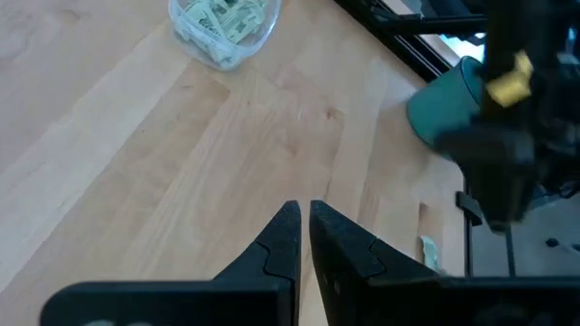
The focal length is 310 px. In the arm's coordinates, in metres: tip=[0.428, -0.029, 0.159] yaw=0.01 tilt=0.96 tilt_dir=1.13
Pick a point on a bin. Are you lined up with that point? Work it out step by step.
Bin: pixel (225, 17)
Spot straight below the gripper: (174, 267)
Offset right in the image ~ 0.008 m
Offset up in the image ~ 0.244 m
Image right, in the arm's axes = (cos(yaw), sin(yaw)) = (cos(0.01), sin(0.01)) = (1.000, 0.010)
Image up, in the arm's axes = (-sin(yaw), cos(yaw)) = (-0.010, 1.000)
Move = offset right * image right + offset up * image up = 0.008 * (1.000, 0.010) + 0.244 * (-0.010, 1.000) = (0.006, 0.244) m
Goal = tip + move = (0.428, -0.029) + (0.006, 0.244) = (0.434, 0.215) m
Distance to move = sqrt(0.006**2 + 0.244**2) = 0.244 m
Lined up (within 0.02 m)? 0.244 >= 0.02, so no
